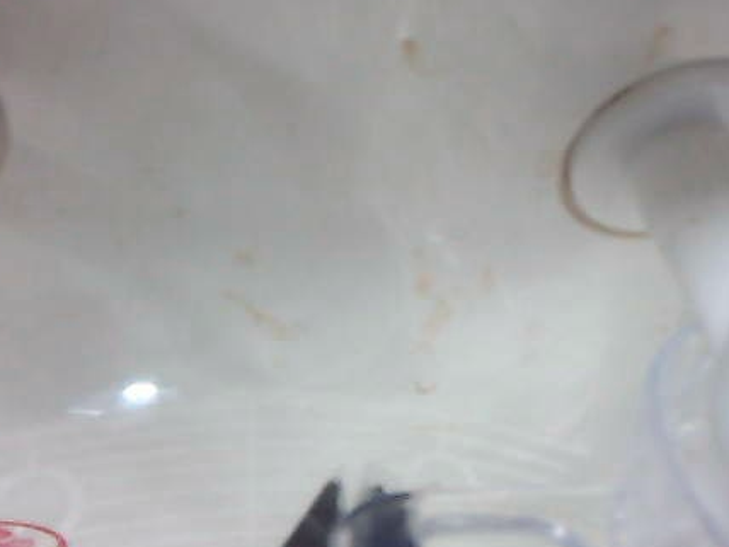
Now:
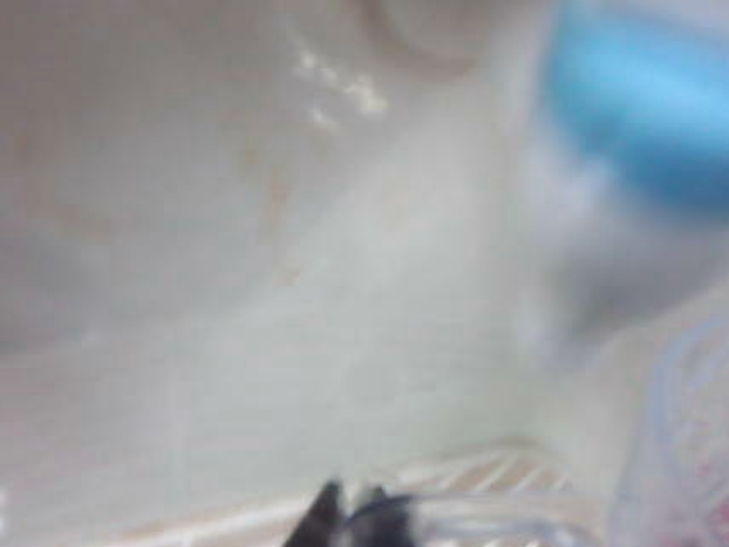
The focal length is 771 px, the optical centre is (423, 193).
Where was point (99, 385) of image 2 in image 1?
[223, 467]
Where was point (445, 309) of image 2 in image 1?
[549, 441]
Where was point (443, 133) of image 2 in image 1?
[594, 287]
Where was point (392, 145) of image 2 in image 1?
[546, 292]
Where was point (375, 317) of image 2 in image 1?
[484, 440]
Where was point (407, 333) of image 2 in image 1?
[508, 458]
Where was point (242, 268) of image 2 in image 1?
[382, 380]
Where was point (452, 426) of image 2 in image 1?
out of view
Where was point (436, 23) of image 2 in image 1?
[616, 197]
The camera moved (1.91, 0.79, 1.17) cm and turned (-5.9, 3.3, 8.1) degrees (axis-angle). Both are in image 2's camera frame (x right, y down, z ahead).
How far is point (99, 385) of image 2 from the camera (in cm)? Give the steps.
Same point in image 1: (223, 467)
Lens distortion: small
Without the rotation = (223, 467) rotated by (5.9, -3.3, -8.1) degrees = (217, 412)
Parallax in x = 217 - 99 = 118 px
Pixels from centre = 217 - 423 = -206 px
Depth = (focal length × move right - pixels from centre × move ahead) / parallax = (771 × 1.91 - (-206) × 1.17) / 118 = (1472.61 - (-241.02)) / 118 = 1713.63 / 118 = 14.5 cm
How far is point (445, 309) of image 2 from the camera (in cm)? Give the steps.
Same point in image 1: (549, 441)
Lens distortion: small
Without the rotation = (549, 441) rotated by (5.9, -3.3, -8.1) degrees = (528, 338)
Parallax in x = 528 - 445 = 83 px
Pixels from centre = 528 - 423 = 105 px
Depth = (focal length × move right - pixels from centre × move ahead) / parallax = (771 × 1.91 - 105 × 1.17) / 83 = (1472.61 - 122.85) / 83 = 1349.76 / 83 = 16.3 cm
